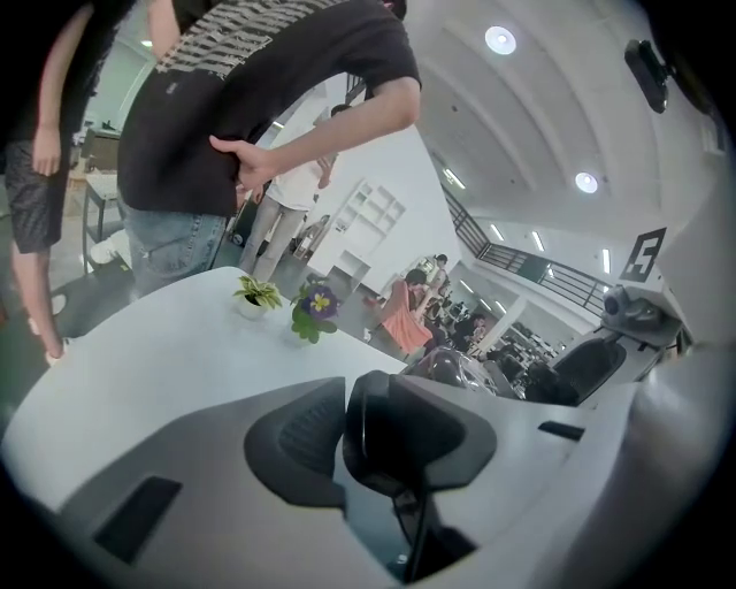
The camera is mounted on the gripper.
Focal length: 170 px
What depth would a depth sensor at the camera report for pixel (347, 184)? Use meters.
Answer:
3.03 metres
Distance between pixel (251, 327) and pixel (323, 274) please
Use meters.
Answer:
2.89 metres
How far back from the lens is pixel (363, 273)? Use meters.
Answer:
3.32 metres
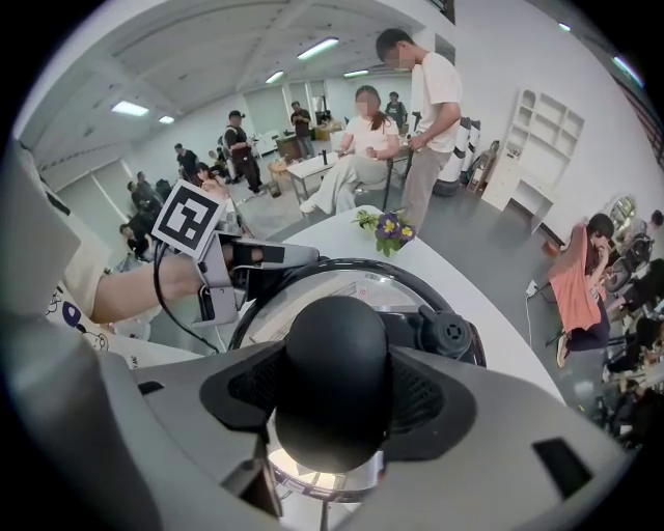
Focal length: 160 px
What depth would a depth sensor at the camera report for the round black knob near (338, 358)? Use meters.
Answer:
0.07 metres
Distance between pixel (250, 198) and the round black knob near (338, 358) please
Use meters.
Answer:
3.42 metres
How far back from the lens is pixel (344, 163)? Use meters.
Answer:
1.02 metres
